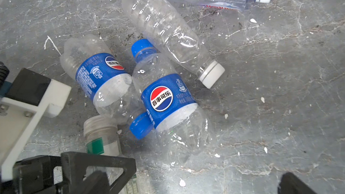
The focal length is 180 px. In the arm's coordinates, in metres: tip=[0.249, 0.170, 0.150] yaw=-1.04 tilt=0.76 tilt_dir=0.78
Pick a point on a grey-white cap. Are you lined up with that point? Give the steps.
Grey-white cap: pixel (100, 124)
Spot straight below the gripper: (216, 150)
Gap right in the image ~ -0.142 m
Gap up in the image ~ 0.031 m
Image right, in the arm's axes = (cos(yaw), sin(yaw)) = (cos(-1.04), sin(-1.04)) = (0.506, -0.862)
Image up, in the arm's axes = (-sin(yaw), cos(yaw)) = (0.862, 0.506)
Move = gap right * image right + gap up * image up = -0.142 * (0.506, -0.862) + 0.031 * (0.862, 0.506) = (-0.045, 0.138) m
Goal = tip + move = (0.249, 0.170) + (-0.045, 0.138) = (0.204, 0.308) m
Distance to move = sqrt((-0.045)**2 + 0.138**2) = 0.145 m
Lined up (within 0.02 m)? 0.145 >= 0.02, so no
